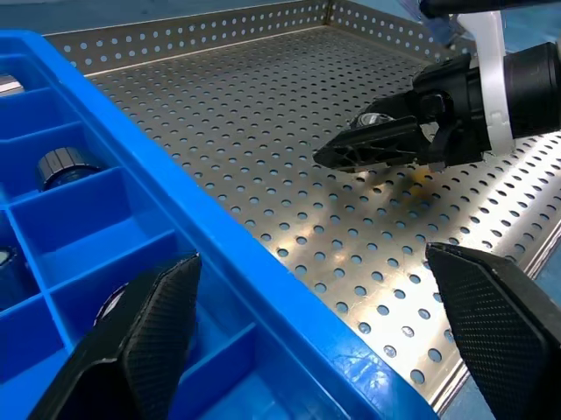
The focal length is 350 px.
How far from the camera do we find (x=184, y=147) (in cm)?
30.3

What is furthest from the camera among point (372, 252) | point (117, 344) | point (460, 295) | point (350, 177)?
point (350, 177)

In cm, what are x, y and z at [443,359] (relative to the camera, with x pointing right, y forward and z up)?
(8.8, 18.5, -7.8)

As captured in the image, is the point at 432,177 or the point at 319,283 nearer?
the point at 319,283

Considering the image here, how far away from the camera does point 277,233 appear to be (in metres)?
0.239

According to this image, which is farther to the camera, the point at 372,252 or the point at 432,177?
the point at 432,177

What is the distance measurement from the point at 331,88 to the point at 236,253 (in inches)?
13.35

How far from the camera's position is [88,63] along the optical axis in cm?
37.8

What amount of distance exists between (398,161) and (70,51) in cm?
35.1

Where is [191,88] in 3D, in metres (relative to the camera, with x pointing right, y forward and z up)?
(-0.096, 0.380, 0.139)

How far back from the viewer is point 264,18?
0.478 meters

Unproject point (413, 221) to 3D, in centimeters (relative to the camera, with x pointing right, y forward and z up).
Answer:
(10.0, 25.9, -0.6)

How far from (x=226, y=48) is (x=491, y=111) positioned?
372 millimetres

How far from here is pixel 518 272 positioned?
76mm

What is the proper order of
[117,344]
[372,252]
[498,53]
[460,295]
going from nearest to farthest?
[117,344] < [460,295] < [498,53] < [372,252]

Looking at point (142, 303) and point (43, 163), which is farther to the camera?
point (43, 163)

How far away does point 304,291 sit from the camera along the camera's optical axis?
110 mm

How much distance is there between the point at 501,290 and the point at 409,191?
0.730 ft

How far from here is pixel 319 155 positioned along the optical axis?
26.6 cm

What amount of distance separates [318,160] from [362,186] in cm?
4.4

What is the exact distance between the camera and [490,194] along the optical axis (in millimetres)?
291

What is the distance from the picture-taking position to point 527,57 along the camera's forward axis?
0.186 metres

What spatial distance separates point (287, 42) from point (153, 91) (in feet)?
0.753
